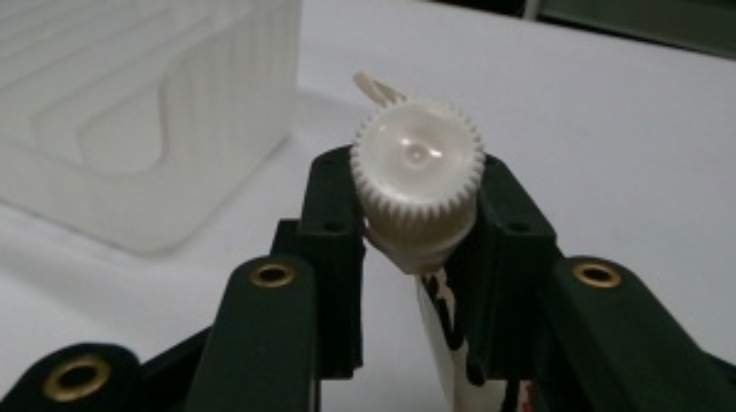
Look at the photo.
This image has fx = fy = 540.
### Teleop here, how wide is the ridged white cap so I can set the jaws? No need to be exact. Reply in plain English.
2 cm, roughly.

